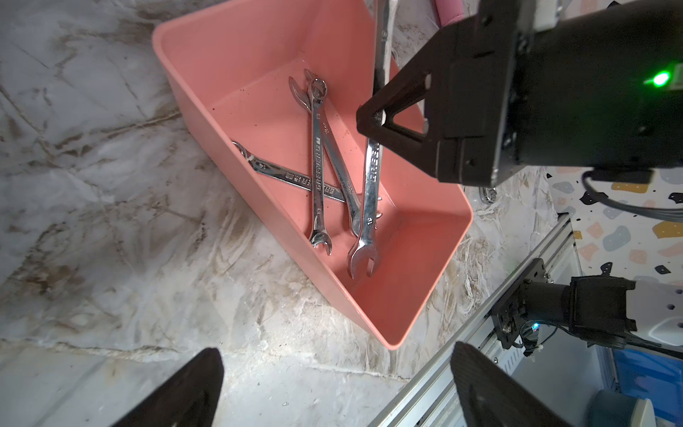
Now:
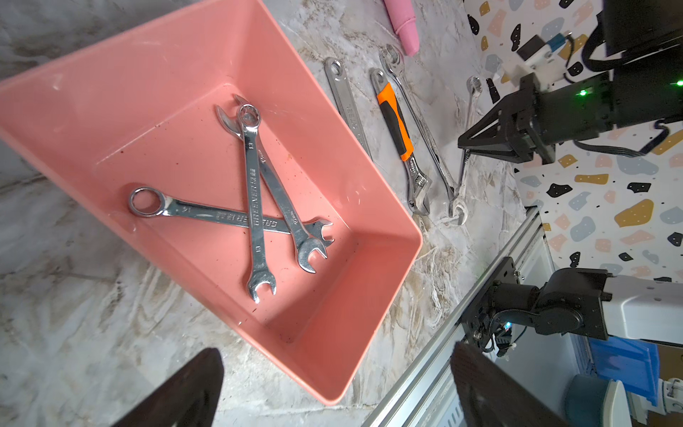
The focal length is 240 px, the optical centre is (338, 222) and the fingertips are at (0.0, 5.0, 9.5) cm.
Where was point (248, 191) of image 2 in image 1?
[313, 158]
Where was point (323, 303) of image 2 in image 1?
[369, 272]
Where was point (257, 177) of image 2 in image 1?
[321, 146]
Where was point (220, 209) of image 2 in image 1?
[288, 171]
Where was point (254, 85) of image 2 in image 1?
[323, 62]
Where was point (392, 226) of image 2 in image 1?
[441, 203]
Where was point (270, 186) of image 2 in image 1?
[330, 156]
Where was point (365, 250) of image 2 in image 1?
[410, 228]
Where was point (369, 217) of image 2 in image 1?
[416, 196]
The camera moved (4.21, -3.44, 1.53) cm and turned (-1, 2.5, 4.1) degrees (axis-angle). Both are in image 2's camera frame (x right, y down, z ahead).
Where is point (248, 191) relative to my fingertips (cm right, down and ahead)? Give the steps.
Same point in image 1: (313, 158)
Lens distortion: small
Without the rotation = (313, 158) rotated by (1, -2.5, -4.1) degrees = (297, 155)
Shift in x = 297 - 248 = 49 px
Pixels from centre = 297 - 338 = -41 px
Depth = (focal length × move right - pixels from centre × move ahead) / shift = (240 × 4.21 - (-41) × 1.53) / 49 = (1010.4 - (-62.73)) / 49 = 1073.13 / 49 = 21.9 cm
Right of the camera ≈ -8.1 cm
Down from the camera ≈ -2.6 cm
From the fingertips = (right, down, depth) - fingertips = (-8.1, -2.6, 21.9) - (0.0, 5.0, 9.5) = (-8.1, -7.6, 12.4) cm
Between the fingers? no
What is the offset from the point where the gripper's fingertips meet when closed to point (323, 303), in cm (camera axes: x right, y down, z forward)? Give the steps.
Same point in image 1: (369, 272)
Lens distortion: small
Without the rotation = (369, 272) rotated by (1, -2.5, -4.1) degrees = (362, 265)
Shift in x = 362 - 323 = 39 px
Pixels from centre = 362 - 338 = 24 px
Depth = (focal length × move right - pixels from centre × move ahead) / shift = (240 × 4.21 - 24 × 1.53) / 39 = (1010.4 - 36.72) / 39 = 973.68 / 39 = 25.0 cm
Right of the camera ≈ -1.5 cm
Down from the camera ≈ 7.9 cm
From the fingertips = (right, down, depth) - fingertips = (-1.5, 7.9, 25.0) - (0.0, 5.0, 9.5) = (-1.5, 2.9, 15.5) cm
Between the fingers? no
